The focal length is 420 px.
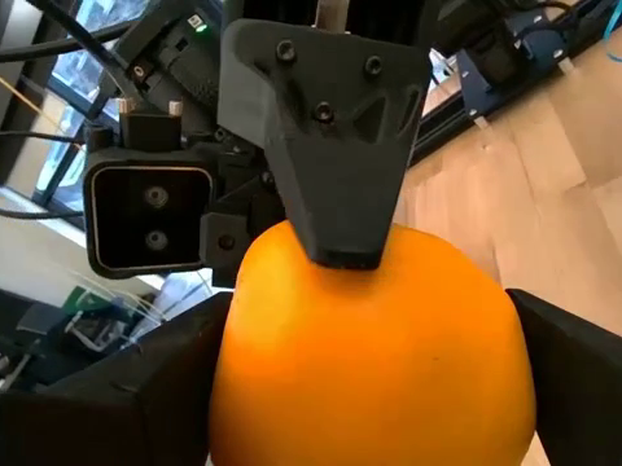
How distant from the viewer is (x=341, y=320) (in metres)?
0.078

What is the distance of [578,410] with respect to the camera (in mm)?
77

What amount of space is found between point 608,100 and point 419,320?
0.475 metres

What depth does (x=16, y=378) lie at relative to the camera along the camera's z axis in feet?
9.017

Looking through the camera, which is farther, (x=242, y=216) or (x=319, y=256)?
(x=242, y=216)

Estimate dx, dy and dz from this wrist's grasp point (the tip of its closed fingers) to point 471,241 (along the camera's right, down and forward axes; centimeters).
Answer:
(16.2, -1.1, 34.4)

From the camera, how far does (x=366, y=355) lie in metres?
0.074

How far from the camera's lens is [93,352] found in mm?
3393

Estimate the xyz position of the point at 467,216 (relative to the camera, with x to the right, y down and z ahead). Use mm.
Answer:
(180, -18, 480)

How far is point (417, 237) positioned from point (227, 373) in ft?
0.157

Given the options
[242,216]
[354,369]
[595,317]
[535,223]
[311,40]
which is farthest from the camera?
[535,223]

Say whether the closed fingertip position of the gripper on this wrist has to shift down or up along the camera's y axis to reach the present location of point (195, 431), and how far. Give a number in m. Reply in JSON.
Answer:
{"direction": "down", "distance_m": 0.020}

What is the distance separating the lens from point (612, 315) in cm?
29.9

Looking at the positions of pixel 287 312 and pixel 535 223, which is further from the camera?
pixel 535 223

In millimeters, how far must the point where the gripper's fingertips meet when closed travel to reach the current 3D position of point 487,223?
385

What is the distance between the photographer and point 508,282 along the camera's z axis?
383mm

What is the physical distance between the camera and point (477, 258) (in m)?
0.431

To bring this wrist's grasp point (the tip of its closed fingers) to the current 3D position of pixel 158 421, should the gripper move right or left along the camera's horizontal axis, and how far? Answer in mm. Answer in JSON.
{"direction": "left", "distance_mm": 39}

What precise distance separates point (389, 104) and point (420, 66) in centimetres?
1.5

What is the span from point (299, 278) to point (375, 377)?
23mm

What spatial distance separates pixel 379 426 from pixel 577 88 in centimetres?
52.9

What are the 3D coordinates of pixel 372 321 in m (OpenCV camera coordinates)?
(0.011, 0.016, 0.077)

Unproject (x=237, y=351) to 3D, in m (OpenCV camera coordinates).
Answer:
(-0.014, 0.022, 0.079)

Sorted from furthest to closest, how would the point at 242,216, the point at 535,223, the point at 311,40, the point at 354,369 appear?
the point at 535,223 > the point at 242,216 > the point at 311,40 > the point at 354,369

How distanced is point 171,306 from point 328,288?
4.123m

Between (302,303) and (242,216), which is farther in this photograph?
(242,216)

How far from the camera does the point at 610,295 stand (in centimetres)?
30.7
